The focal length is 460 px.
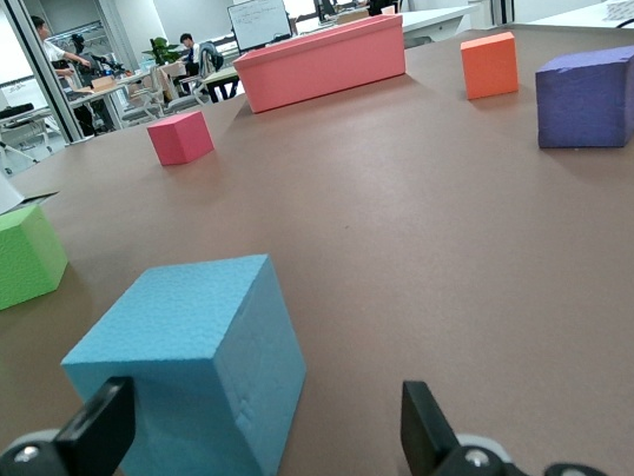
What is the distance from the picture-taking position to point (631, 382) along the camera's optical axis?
16.5cm

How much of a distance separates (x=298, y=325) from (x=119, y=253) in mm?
230

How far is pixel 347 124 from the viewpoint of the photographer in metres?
0.623

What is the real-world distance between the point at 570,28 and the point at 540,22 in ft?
0.633

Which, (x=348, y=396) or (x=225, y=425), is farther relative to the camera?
(x=348, y=396)

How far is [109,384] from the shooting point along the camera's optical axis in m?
0.140

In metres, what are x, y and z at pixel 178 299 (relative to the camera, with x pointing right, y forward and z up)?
(-0.051, 0.168, -0.023)

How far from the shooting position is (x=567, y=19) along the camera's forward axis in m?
0.973

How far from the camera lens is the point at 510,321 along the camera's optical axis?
0.681ft

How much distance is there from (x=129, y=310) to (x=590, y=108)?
34.2cm

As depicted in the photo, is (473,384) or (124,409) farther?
(473,384)

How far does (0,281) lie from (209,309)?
0.280m

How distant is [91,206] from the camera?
573 mm

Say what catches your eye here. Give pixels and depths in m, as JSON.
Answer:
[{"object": "block", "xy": [200, 370], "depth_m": 0.135}]

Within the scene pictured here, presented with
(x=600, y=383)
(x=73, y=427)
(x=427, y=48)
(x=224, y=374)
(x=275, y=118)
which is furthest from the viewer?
(x=427, y=48)

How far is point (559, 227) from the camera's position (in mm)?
265

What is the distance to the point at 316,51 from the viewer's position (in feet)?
2.762

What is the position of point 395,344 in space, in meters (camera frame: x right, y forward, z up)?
(0.036, 0.212, -0.049)
